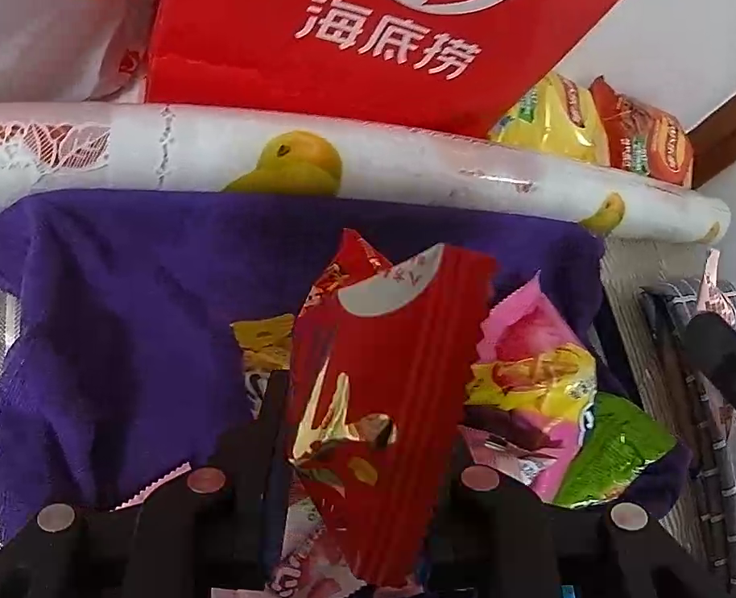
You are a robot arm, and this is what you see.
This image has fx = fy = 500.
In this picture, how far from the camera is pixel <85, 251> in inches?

6.9 in

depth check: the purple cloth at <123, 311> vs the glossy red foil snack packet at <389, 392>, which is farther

The purple cloth

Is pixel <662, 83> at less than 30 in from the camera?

Yes

